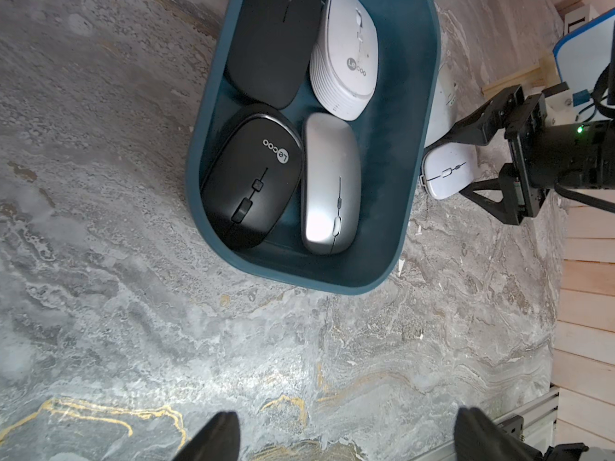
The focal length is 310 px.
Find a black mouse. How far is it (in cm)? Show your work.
Location: (252, 179)
Endpoints: (212, 164), (293, 193)
Size in the image = sqrt((293 - 212)**2 + (193 - 164)**2) = 86 px
Real size ~ 5.5 cm
Distance from the camera = focal length * real size / size in the image = 310 * 5.5 / 86 = 19.8 cm
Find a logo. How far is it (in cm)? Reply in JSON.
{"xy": [280, 151], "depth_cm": 21.2}
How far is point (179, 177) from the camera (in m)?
0.205
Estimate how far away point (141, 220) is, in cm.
19.3
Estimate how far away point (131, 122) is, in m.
0.187
